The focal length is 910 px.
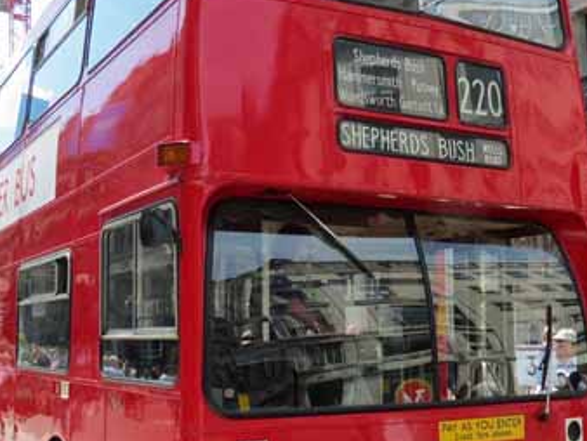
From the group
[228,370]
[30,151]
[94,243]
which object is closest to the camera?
[228,370]

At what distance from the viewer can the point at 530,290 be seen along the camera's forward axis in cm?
497

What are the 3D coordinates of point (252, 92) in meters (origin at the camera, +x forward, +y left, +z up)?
(4.26, 0.19, 0.59)

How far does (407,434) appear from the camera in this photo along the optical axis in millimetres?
4335

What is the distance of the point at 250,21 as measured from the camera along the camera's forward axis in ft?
14.2

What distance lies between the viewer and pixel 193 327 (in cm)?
404

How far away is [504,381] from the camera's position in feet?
15.6

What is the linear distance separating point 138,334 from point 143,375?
223 mm

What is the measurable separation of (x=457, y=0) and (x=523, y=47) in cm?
48

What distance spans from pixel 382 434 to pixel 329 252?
0.90 metres

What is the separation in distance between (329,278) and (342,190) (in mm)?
425

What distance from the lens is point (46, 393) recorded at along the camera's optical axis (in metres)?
6.26

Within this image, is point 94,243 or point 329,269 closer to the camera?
point 329,269

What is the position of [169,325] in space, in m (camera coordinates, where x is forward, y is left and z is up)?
(4.25, 0.57, -0.49)

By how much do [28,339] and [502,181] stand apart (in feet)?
12.6

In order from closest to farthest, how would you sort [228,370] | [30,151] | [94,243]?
[228,370] < [94,243] < [30,151]

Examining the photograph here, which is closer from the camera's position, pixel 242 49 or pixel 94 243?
pixel 242 49

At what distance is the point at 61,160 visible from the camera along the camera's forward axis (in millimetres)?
6144

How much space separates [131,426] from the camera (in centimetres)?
464

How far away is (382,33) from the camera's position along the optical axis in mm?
4642

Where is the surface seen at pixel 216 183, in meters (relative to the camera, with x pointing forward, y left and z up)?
(4.09, 0.34, 0.16)

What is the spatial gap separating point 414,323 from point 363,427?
0.57 m

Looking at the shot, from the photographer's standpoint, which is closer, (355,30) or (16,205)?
(355,30)
